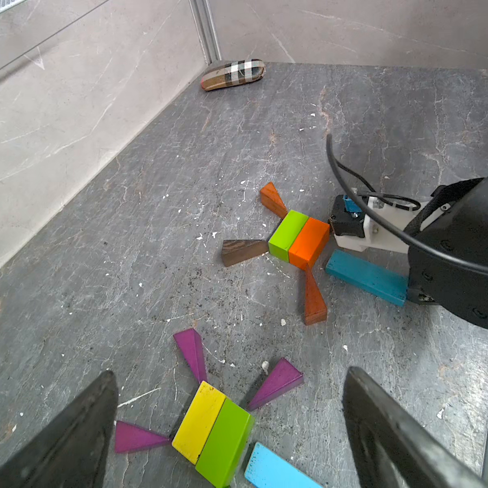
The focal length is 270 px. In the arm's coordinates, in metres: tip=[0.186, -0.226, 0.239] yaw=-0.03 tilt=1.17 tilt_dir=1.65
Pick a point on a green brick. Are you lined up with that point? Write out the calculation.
Green brick: pixel (224, 443)
Going straight down, the gripper lands at: (289, 441)
Gap right in the image ≈ -0.058 m
Gap up in the image ≈ -0.003 m
Image right, in the arm's axes = (cos(yaw), sin(yaw)) = (cos(-0.03), sin(-0.03)) = (1.000, -0.030)
Image up, in the arm's axes = (-sin(yaw), cos(yaw)) = (0.030, 1.000)
Move = gap right × image right + gap up × image up = -0.058 × (1.000, -0.030) + (-0.003) × (0.030, 1.000) = (-0.058, -0.001) m
Goal = tip + move = (0.186, -0.226) + (-0.058, -0.001) = (0.128, -0.227) m
Distance to move = √((-0.058)² + (-0.001)²) = 0.058 m
Lined up (within 0.02 m)? 0.058 ≥ 0.02, so no
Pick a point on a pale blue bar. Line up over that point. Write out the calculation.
Pale blue bar: pixel (275, 471)
Going straight down, the gripper lands at: (289, 441)
Gap right in the image ≈ -0.014 m
Gap up in the image ≈ -0.021 m
Image right, in the arm's axes = (cos(yaw), sin(yaw)) = (cos(-0.03), sin(-0.03)) = (1.000, -0.030)
Image up, in the arm's axes = (-sin(yaw), cos(yaw)) = (0.030, 1.000)
Move = gap right × image right + gap up × image up = -0.014 × (1.000, -0.030) + (-0.021) × (0.030, 1.000) = (-0.015, -0.021) m
Goal = tip + move = (0.186, -0.226) + (-0.015, -0.021) = (0.171, -0.247) m
Distance to move = √((-0.015)² + (-0.021)²) = 0.026 m
Lined up before moving (within 0.02 m)? 0.026 ≥ 0.02, so no
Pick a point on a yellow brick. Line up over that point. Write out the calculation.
Yellow brick: pixel (199, 423)
Going straight down, the gripper lands at: (289, 441)
Gap right in the image ≈ -0.082 m
Gap up in the image ≈ 0.014 m
Image right, in the arm's axes = (cos(yaw), sin(yaw)) = (cos(-0.03), sin(-0.03)) = (1.000, -0.030)
Image up, in the arm's axes = (-sin(yaw), cos(yaw)) = (0.030, 1.000)
Move = gap right × image right + gap up × image up = -0.082 × (1.000, -0.030) + 0.014 × (0.030, 1.000) = (-0.082, 0.016) m
Goal = tip + move = (0.186, -0.226) + (-0.082, 0.016) = (0.104, -0.210) m
Distance to move = √((-0.082)² + 0.016²) = 0.084 m
Lined up before moving (within 0.02 m)? 0.084 ≥ 0.02, so no
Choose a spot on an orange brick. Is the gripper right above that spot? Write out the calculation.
Orange brick: pixel (310, 245)
Going straight down, the gripper lands at: (289, 441)
Gap right in the image ≈ 0.054 m
Gap up in the image ≈ 0.188 m
Image right, in the arm's axes = (cos(yaw), sin(yaw)) = (cos(-0.03), sin(-0.03)) = (1.000, -0.030)
Image up, in the arm's axes = (-sin(yaw), cos(yaw)) = (0.030, 1.000)
Move = gap right × image right + gap up × image up = 0.054 × (1.000, -0.030) + 0.188 × (0.030, 1.000) = (0.060, 0.186) m
Goal = tip + move = (0.186, -0.226) + (0.060, 0.186) = (0.246, -0.040) m
Distance to move = √(0.060² + 0.186²) = 0.195 m
Lined up (within 0.02 m)? 0.195 ≥ 0.02, so no
